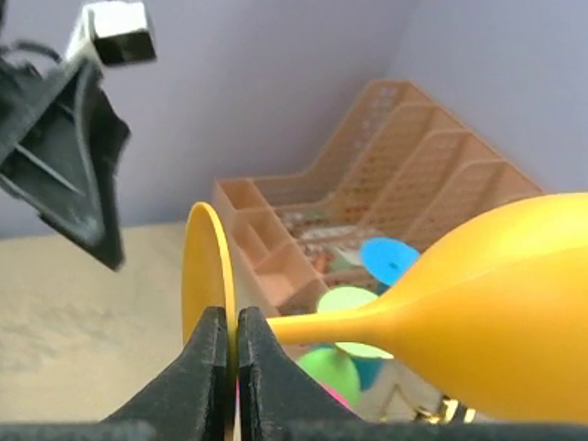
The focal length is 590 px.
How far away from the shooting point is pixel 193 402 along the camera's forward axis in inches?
3.31

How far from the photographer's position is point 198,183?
1.019m

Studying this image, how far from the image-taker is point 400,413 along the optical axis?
2.577 ft

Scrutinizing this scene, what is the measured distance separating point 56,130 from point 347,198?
70.6 cm

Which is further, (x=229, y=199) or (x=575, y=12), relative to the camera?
(x=229, y=199)

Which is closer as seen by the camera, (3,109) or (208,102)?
(3,109)

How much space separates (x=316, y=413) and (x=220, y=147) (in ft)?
3.071

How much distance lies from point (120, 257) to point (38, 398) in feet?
1.136

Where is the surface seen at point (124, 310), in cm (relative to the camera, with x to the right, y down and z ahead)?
(-23.6, 12.5, 79.5)

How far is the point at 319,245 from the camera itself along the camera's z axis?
93.3 centimetres

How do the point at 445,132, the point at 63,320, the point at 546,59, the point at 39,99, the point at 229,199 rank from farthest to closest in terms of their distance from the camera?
the point at 229,199 > the point at 445,132 > the point at 546,59 > the point at 63,320 > the point at 39,99

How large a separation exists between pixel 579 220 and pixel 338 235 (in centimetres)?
76.8

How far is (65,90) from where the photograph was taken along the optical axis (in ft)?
1.206

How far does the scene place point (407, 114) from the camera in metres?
0.963

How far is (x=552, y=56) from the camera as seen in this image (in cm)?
80.8

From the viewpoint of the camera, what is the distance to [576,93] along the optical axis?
2.574ft

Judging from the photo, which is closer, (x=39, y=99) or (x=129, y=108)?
(x=39, y=99)

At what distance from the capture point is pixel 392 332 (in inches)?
6.84

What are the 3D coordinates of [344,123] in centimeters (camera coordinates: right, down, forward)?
(8.3, -16.3, 101.6)

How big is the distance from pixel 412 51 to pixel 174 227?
49.5cm

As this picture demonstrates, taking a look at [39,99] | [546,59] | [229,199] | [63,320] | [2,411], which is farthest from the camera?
[229,199]

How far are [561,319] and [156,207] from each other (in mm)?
901

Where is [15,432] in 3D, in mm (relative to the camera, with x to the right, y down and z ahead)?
(-16, 13, 32)
